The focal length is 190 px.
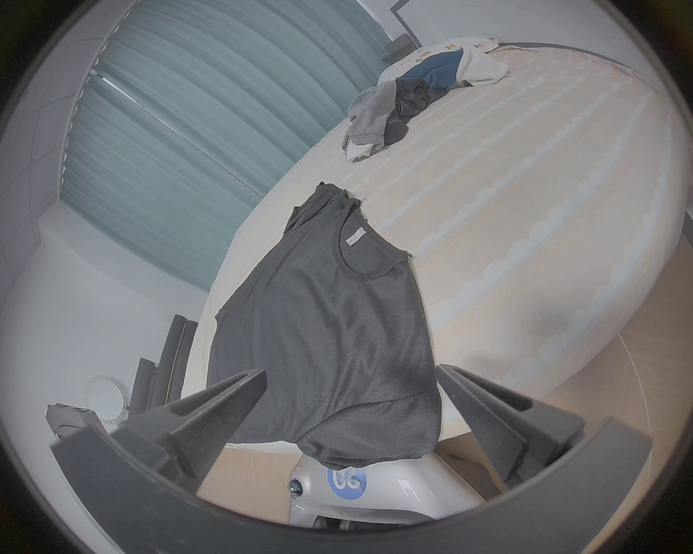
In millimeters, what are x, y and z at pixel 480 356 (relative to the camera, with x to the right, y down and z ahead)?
(101, 60, 116)

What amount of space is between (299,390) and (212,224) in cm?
200.9

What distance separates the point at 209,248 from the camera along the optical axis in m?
1.788

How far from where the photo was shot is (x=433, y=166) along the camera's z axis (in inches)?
9.63

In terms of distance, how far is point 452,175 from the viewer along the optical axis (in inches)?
8.37

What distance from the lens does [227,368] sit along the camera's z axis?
36.4cm

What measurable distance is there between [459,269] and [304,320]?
8.22 inches

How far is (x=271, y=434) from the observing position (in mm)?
202

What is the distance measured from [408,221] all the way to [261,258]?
1.522ft

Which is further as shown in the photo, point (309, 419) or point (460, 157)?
point (460, 157)

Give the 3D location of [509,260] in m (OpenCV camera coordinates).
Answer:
(0.139, -0.013, 0.128)

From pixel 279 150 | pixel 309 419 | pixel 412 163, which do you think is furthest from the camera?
pixel 279 150

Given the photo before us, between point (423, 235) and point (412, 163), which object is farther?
point (412, 163)

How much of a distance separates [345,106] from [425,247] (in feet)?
5.251

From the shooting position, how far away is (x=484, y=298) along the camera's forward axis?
0.433 ft

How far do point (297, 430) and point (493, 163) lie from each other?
406mm

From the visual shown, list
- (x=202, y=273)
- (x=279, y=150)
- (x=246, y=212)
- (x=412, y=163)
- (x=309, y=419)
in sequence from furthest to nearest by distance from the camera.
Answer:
(x=202, y=273)
(x=246, y=212)
(x=279, y=150)
(x=412, y=163)
(x=309, y=419)

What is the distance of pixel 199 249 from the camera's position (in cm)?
176.6

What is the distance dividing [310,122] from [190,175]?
113.9 cm

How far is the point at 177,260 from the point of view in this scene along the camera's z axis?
1.771m

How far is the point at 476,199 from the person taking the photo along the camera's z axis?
0.174m

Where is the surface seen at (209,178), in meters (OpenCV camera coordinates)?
(-1.201, -0.859, 1.284)

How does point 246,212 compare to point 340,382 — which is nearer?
point 340,382
